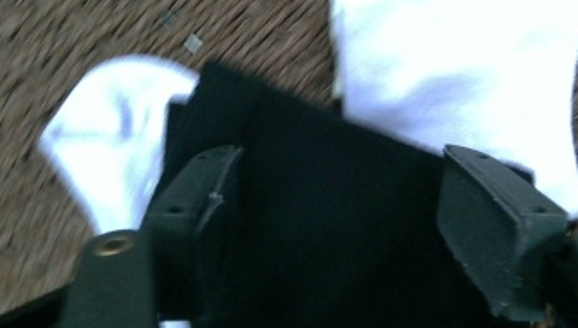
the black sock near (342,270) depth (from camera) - 0.100 meters
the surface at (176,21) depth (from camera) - 0.131 meters
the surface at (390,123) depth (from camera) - 0.136 meters
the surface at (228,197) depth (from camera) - 0.084 meters
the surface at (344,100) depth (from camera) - 0.134 meters
